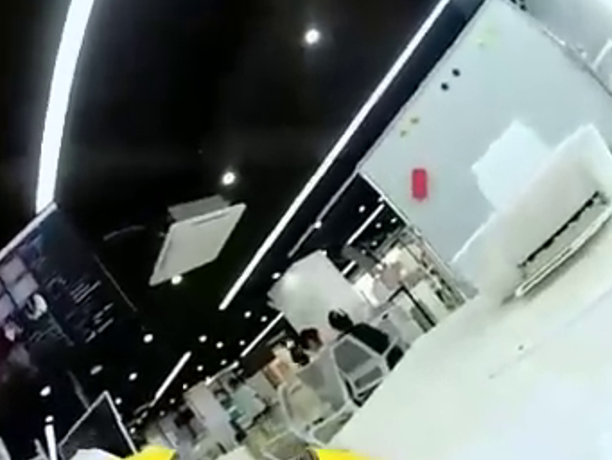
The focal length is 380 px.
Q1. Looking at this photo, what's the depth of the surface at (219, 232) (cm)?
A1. 384.4 cm

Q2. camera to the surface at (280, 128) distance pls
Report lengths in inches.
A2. 149.1 in

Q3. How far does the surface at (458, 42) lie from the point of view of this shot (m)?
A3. 1.105 m

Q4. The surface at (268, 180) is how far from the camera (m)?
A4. 4.351 m

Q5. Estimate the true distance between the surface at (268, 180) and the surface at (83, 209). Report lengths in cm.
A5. 217.5 cm

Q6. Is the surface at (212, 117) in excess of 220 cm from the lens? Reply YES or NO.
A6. YES

